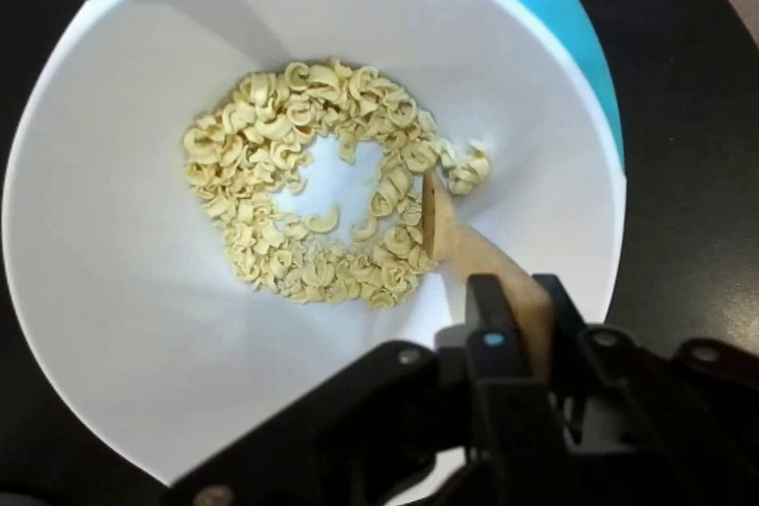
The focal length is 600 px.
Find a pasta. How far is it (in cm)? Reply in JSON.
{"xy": [268, 131], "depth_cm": 39.0}
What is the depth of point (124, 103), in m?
0.313
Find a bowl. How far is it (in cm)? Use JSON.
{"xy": [118, 237], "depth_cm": 34.9}
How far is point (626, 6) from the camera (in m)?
0.389
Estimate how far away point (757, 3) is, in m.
1.076
